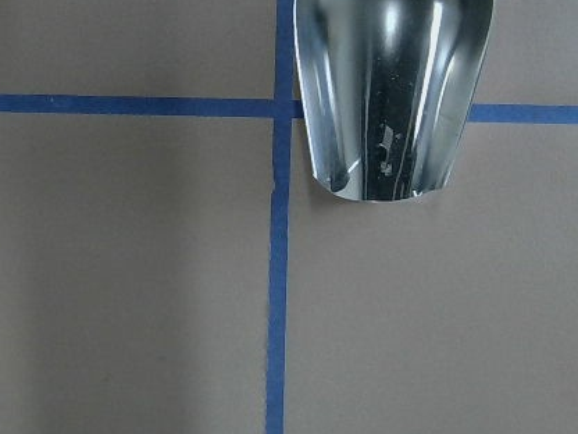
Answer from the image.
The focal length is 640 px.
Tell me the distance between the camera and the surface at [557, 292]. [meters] About 0.360 metres
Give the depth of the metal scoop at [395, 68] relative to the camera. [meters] About 0.318 metres
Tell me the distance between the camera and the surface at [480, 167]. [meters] About 0.353 metres
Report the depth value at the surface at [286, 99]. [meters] About 0.347 metres
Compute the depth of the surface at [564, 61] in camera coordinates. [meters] About 0.349 metres
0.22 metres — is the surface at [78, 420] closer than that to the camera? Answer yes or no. No
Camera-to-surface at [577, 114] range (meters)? About 0.352 metres
